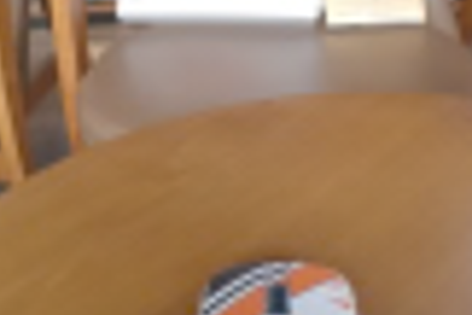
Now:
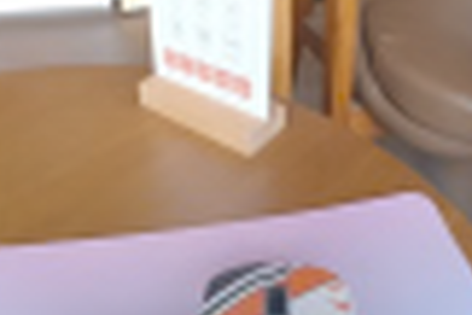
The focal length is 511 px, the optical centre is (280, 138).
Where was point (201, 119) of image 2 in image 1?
out of view
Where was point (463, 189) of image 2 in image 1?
out of view
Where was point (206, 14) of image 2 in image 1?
out of view
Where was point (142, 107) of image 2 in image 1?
out of view
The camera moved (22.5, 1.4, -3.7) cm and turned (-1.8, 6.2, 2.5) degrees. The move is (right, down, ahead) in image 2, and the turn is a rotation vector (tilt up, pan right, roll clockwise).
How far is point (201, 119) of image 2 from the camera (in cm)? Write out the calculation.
Same point in image 1: out of view, so can't triangulate
Estimated depth ≈ 34.3 cm
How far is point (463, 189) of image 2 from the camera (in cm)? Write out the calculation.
Same point in image 1: out of view, so can't triangulate
Estimated depth ≈ 111.8 cm
